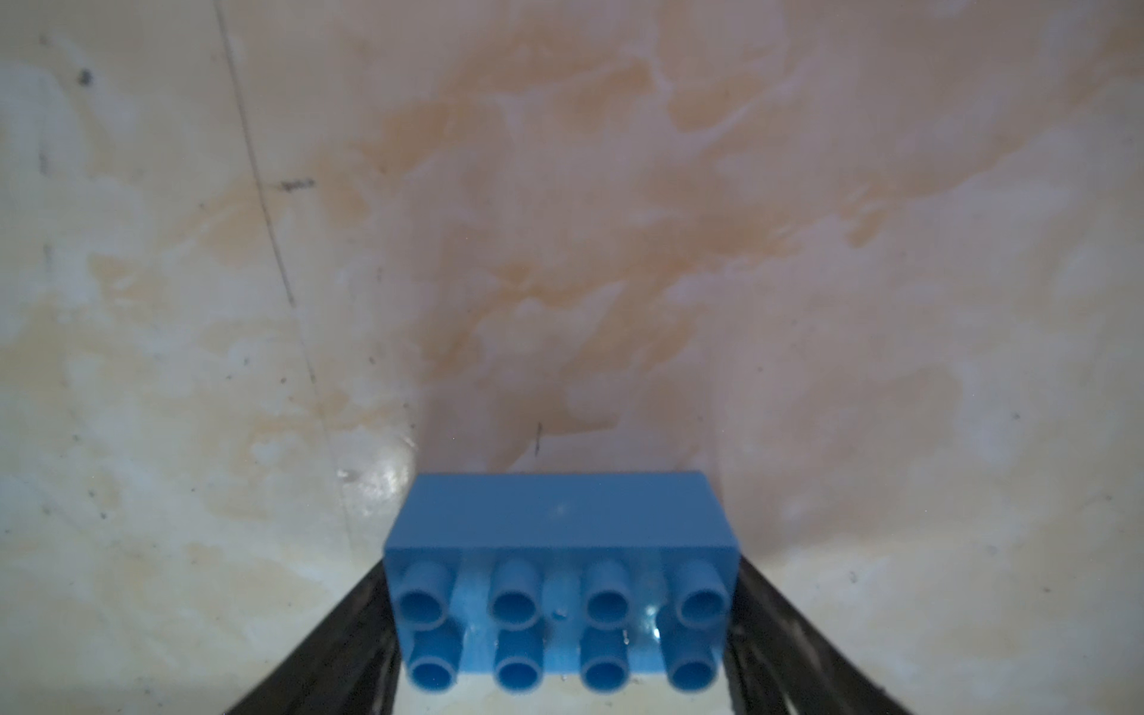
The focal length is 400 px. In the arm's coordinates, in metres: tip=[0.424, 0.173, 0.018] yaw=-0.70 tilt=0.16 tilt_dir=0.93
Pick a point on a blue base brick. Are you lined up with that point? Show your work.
Blue base brick: at (601, 559)
Spot straight below the gripper: (561, 572)
Gap right in the picture ≈ 0.007 m
Gap up in the picture ≈ 0.021 m
Picture right, in the arm's axes = (cos(yaw), sin(yaw)) = (cos(-0.70), sin(-0.70)) = (0.765, -0.644)
Picture up, in the arm's axes = (-sin(yaw), cos(yaw)) = (0.644, 0.765)
Move = gap right · picture right + gap up · picture up = 0.007 · (0.765, -0.644) + 0.021 · (0.644, 0.765) = (0.019, 0.012) m
Target = tip + move = (0.424, 0.173) + (0.019, 0.012) = (0.443, 0.185) m
Length of the move = √(0.019² + 0.012²) = 0.022 m
Lined up (within 0.02 m)? 0.022 ≥ 0.02, so no
